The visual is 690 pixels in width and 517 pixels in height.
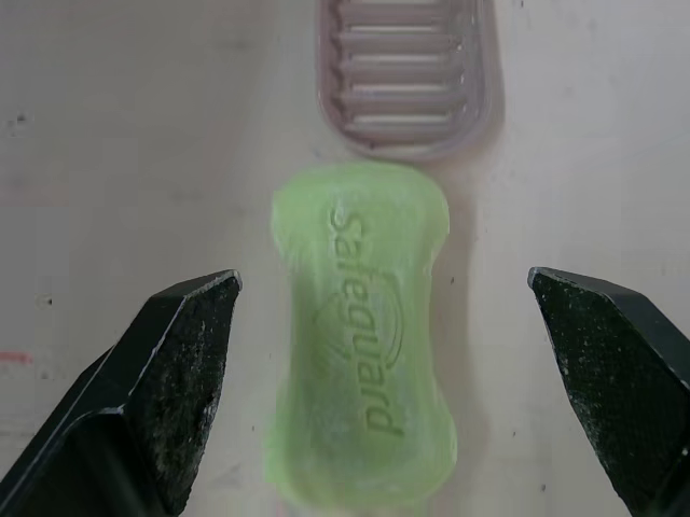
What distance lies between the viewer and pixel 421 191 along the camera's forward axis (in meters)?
0.113

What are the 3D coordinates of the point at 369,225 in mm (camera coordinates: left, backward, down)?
(-6, -108, -9)

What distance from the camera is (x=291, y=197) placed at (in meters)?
0.117

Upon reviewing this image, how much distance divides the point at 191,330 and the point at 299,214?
48 millimetres

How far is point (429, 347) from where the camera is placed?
10.6cm

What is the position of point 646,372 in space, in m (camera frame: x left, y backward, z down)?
(-0.046, -0.064, 0.017)

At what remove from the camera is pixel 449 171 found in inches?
5.62

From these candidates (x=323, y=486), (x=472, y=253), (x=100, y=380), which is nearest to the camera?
(x=100, y=380)

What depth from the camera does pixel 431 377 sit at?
105 mm

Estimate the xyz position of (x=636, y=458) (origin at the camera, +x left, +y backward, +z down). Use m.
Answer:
(-0.046, -0.067, 0.032)

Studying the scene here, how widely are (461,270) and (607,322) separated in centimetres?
6.4

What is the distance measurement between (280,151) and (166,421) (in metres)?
0.104

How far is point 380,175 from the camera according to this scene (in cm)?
11.4

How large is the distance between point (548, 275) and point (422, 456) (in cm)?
5.2

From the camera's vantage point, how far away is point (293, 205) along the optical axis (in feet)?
0.378

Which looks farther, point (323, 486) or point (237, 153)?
point (237, 153)

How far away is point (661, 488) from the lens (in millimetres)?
63

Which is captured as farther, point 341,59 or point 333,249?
point 341,59

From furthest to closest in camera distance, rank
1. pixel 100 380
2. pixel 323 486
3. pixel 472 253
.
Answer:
pixel 472 253
pixel 323 486
pixel 100 380

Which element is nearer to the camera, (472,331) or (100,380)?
(100,380)

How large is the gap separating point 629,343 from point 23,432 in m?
0.156

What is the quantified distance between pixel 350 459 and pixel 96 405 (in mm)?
60

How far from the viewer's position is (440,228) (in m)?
0.113
